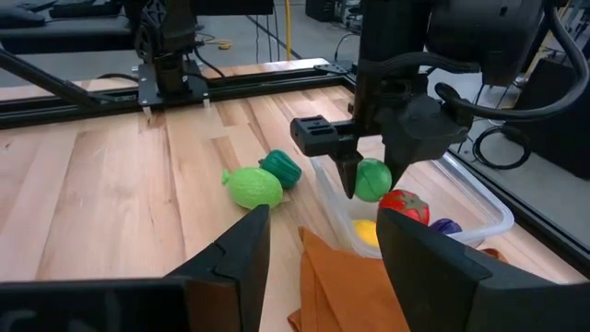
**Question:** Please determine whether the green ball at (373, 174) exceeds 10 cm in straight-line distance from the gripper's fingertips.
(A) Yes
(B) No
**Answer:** A

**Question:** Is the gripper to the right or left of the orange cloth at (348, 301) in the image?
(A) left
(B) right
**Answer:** A

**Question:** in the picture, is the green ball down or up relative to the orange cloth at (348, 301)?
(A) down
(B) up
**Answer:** B

